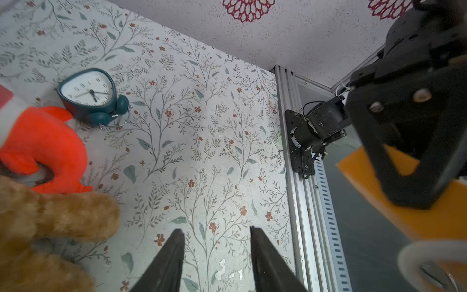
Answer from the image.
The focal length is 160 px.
### Where do I need to move, side to side and up and down, to be pointing at the teal alarm clock, in inches? Use signs: + is left and down.
[+9.2, -1.4]

### Is the gripper going to be short of the orange plush at pixel (36, 136) even after moving 3 inches in the direction it points? Answer yes or no.
yes

### Align with the orange plush at pixel (36, 136): left or right?
left

### Should the hand be moved left or right to match up with the brown plush toy?
left

